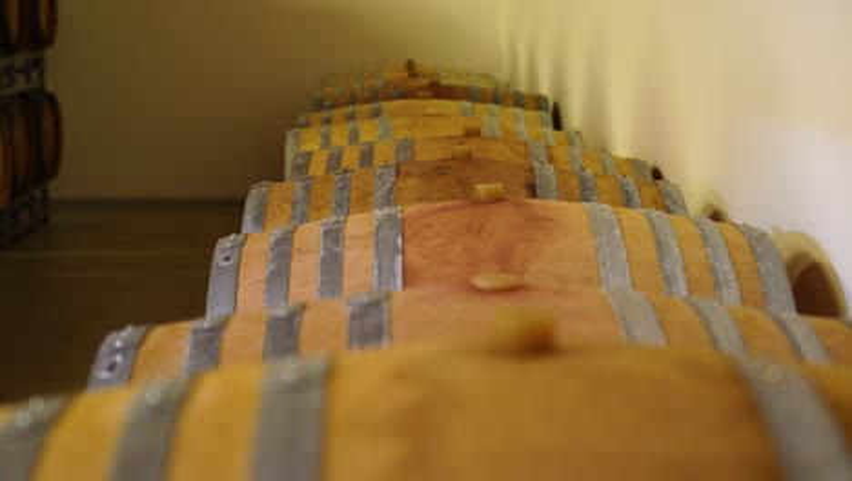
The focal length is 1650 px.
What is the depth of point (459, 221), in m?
2.736
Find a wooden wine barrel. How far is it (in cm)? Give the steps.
Pixel: (503, 250)
Endpoints: (213, 255), (776, 250)
Apparent size = √((776 - 213)² + (255 - 250)²) = 563 px
Real size ≈ 93.0 cm
Distance = focal length × real size / apparent size = 1650 × 93.0 / 563 = 272.6 cm
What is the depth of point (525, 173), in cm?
329.8
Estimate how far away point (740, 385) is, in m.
1.875
